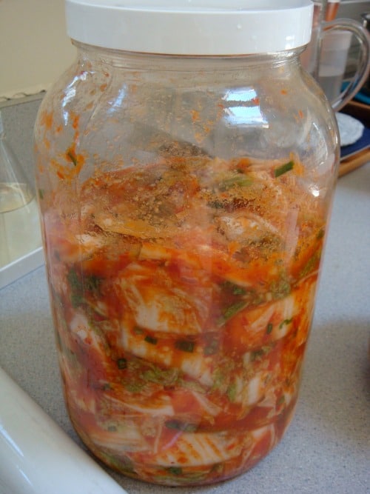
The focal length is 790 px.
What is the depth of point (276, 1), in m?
0.426
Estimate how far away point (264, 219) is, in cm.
40.6
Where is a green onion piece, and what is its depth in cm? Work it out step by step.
Position in the image: (180, 426)
Endpoints: (164, 423), (196, 429)
Size in pixels = √((196 - 164)² + (429 - 423)²) = 33 px
True size ≈ 1.8 cm
Depth = focal length × true size / size in pixels = 790 × 1.8 / 33 = 43.1 cm
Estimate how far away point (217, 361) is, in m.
0.424
